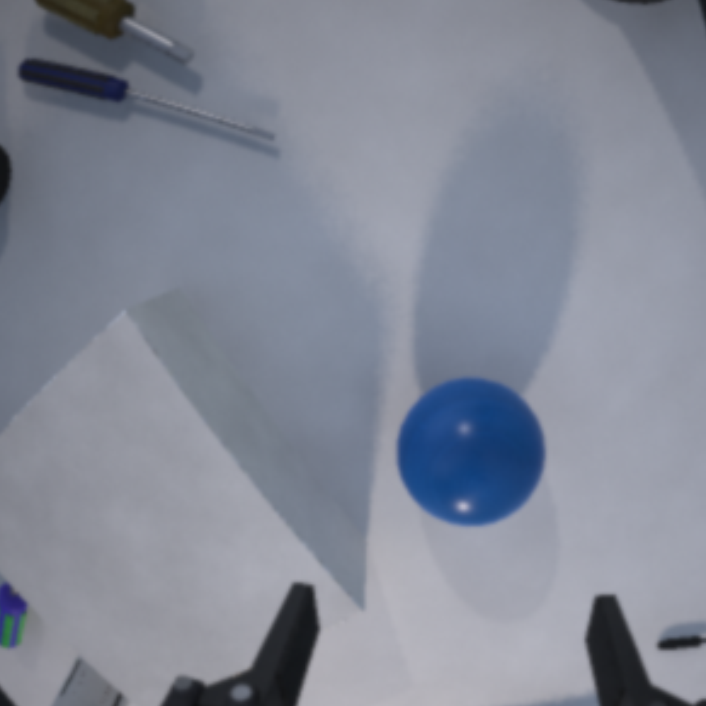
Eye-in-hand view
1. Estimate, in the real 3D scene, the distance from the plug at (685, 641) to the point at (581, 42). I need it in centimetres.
37.3 centimetres
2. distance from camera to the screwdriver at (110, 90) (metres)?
0.234 metres
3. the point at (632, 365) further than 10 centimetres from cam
yes
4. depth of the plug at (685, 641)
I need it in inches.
11.7 inches
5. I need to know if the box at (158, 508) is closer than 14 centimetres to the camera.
no
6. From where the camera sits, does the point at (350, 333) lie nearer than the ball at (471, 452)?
no
